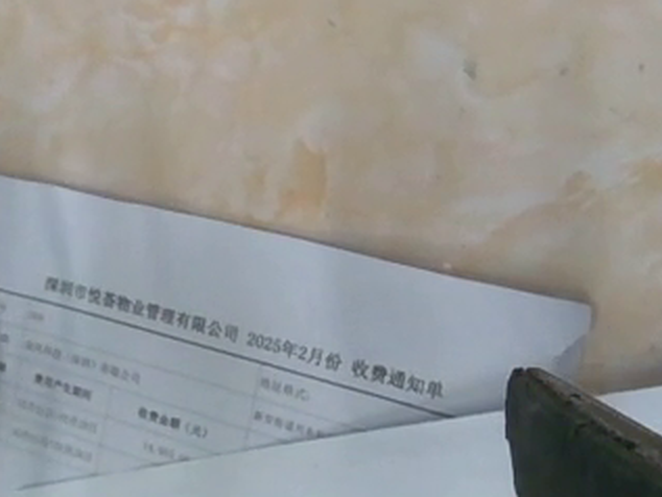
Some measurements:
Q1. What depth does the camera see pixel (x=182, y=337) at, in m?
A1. 0.288 m

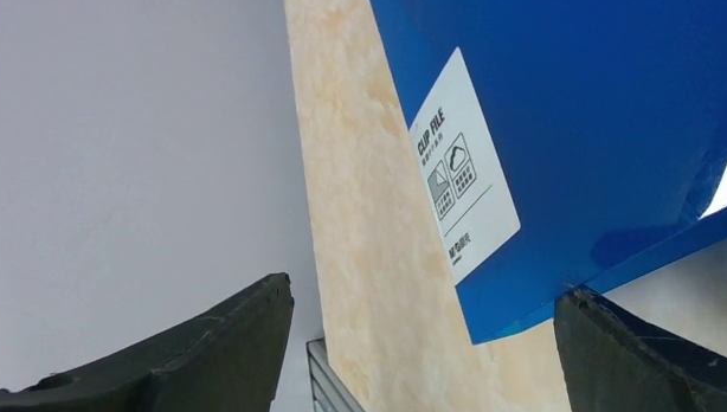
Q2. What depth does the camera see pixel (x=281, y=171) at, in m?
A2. 0.573 m

